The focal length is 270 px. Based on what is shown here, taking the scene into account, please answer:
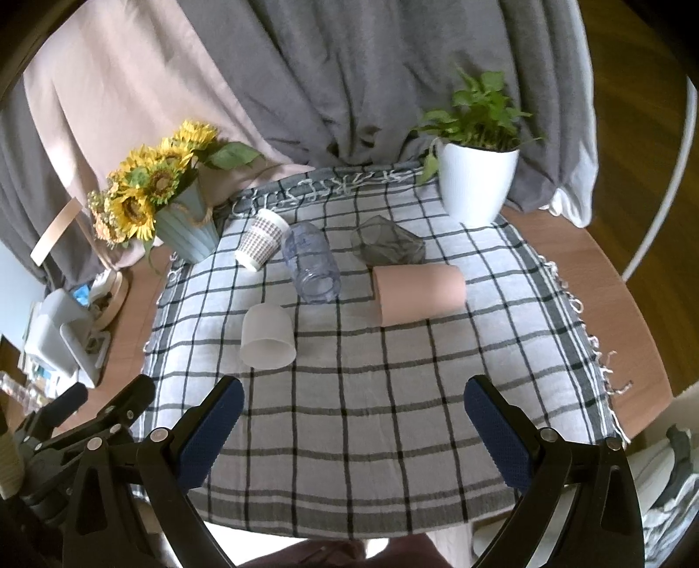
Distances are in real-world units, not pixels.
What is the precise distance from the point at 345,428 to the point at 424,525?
144 millimetres

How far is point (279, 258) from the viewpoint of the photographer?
463mm

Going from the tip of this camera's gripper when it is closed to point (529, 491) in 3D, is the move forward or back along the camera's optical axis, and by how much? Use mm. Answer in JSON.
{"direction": "back", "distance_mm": 86}

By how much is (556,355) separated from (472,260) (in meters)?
0.19

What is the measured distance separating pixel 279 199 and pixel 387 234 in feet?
1.01

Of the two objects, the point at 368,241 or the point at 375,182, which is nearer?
the point at 368,241

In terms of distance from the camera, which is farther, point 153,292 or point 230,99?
point 153,292

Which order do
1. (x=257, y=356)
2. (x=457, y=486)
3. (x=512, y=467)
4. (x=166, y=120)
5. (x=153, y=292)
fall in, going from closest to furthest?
1. (x=512, y=467)
2. (x=457, y=486)
3. (x=257, y=356)
4. (x=166, y=120)
5. (x=153, y=292)

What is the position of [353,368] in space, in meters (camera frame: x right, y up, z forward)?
(0.000, -0.084, 0.320)

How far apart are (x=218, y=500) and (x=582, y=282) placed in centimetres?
62.8

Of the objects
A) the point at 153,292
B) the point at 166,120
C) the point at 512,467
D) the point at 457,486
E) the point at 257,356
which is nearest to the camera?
the point at 512,467

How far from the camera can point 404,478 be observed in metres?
0.23

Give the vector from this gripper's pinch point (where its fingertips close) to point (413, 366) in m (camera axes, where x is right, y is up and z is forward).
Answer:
(0.071, -0.043, 0.181)

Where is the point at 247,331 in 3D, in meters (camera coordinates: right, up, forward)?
(-0.126, -0.037, 0.302)

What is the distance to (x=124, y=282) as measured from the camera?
0.51 metres

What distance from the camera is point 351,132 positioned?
0.47 metres

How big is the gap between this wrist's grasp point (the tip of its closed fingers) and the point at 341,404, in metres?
0.19

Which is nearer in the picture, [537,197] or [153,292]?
[537,197]

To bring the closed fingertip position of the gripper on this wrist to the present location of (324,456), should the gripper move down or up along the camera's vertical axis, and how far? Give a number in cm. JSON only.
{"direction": "down", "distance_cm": 13.6}

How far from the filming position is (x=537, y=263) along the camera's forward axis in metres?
0.36

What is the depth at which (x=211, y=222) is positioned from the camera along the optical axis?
19.42 inches

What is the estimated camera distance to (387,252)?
364mm

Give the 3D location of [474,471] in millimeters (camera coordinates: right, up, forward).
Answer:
(128, -182, 222)

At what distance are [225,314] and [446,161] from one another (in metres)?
0.43

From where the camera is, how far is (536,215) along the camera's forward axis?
1.455 ft

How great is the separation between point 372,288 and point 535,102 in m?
0.43

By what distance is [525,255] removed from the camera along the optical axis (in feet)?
1.23
